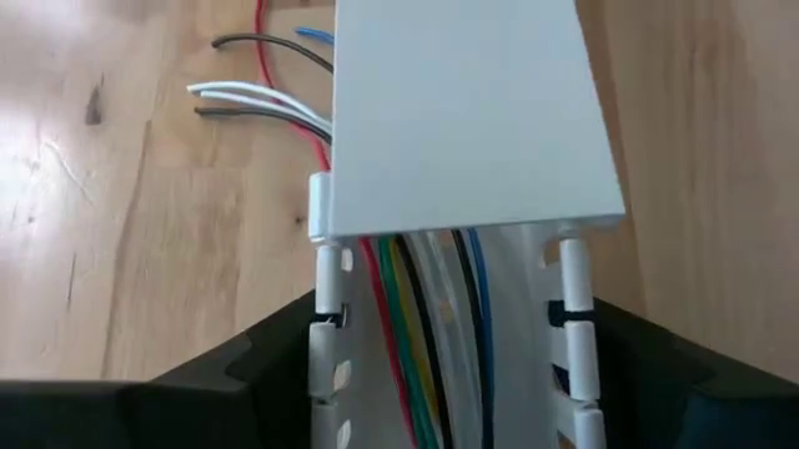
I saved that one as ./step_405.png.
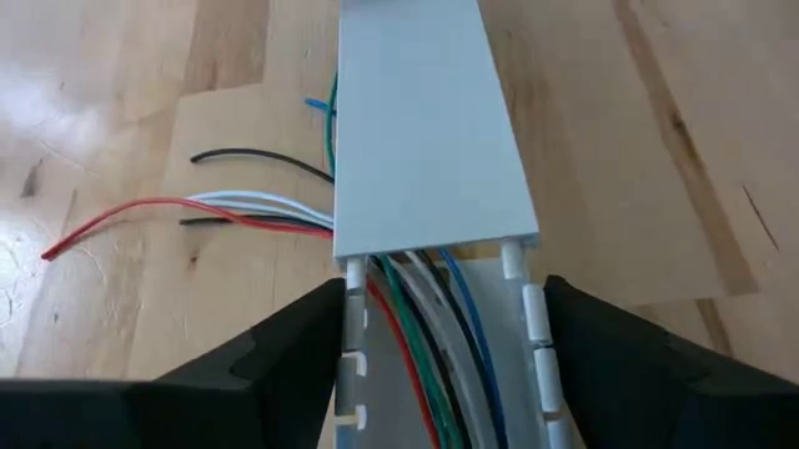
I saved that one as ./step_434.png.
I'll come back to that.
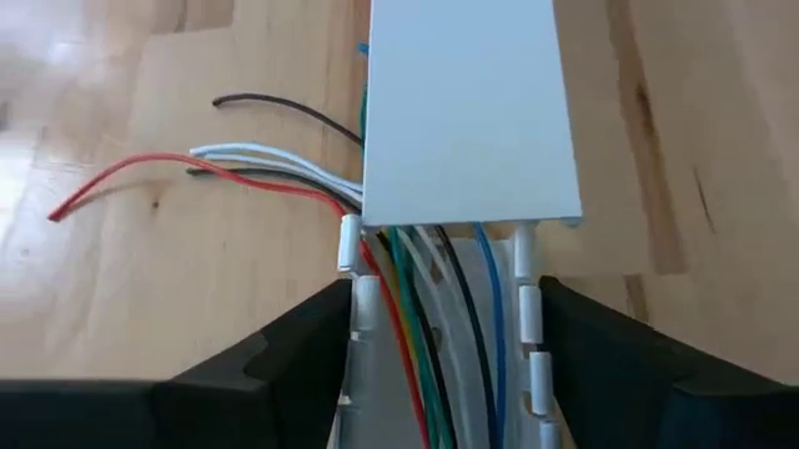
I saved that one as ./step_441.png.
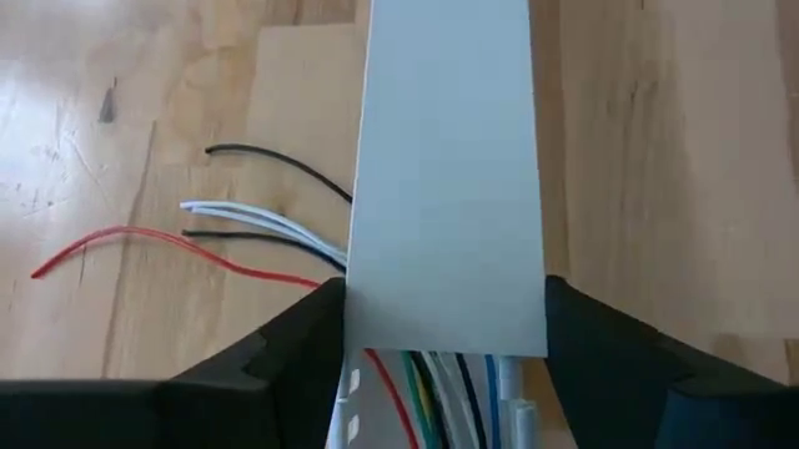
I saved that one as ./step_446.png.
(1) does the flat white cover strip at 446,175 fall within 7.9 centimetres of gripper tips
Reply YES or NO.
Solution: YES
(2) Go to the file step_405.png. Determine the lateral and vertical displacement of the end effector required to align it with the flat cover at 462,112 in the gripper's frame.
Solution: right: 0.3 centimetres, up: 4.9 centimetres
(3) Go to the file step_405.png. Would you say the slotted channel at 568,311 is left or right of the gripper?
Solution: right
